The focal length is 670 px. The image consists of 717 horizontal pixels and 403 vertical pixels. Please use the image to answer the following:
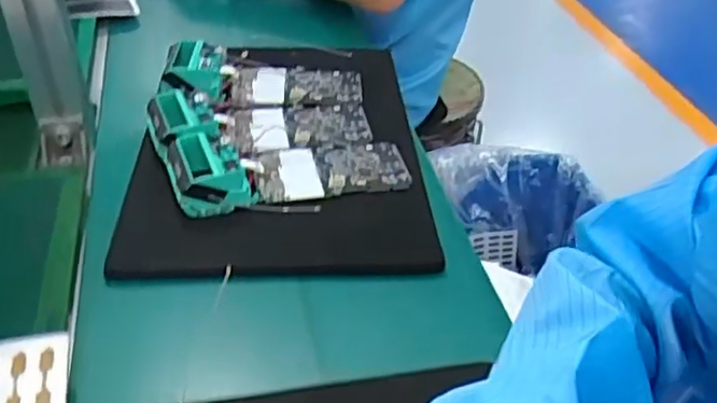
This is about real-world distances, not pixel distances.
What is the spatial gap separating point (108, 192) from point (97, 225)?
0.146 feet

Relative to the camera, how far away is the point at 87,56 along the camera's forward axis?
0.776 metres

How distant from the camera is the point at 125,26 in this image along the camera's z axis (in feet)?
2.562

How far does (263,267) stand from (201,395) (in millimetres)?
112

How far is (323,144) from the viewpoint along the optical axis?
608 mm

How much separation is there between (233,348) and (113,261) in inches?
4.36

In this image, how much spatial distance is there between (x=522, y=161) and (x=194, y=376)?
1.676 ft

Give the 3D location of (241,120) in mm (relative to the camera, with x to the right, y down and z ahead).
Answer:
(-109, -76, 631)

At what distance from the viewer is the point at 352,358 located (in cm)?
52.1

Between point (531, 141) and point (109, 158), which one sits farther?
point (531, 141)

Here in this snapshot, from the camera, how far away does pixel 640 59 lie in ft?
8.081

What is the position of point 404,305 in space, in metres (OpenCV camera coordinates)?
(0.035, 0.079, 0.516)

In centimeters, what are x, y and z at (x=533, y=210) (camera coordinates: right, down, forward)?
(22.8, 1.2, 87.9)

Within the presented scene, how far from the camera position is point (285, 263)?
50.3 cm

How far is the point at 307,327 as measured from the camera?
51.5 cm

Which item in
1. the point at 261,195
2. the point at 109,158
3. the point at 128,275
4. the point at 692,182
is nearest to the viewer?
the point at 692,182

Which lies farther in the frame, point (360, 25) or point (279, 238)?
point (360, 25)

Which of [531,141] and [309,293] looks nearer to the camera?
[309,293]

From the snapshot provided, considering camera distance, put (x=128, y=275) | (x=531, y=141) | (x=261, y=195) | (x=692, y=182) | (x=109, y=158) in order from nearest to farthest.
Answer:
1. (x=692, y=182)
2. (x=128, y=275)
3. (x=261, y=195)
4. (x=109, y=158)
5. (x=531, y=141)

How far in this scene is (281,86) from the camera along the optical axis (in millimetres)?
690

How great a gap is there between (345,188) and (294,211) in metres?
0.048

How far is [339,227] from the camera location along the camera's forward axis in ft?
1.766
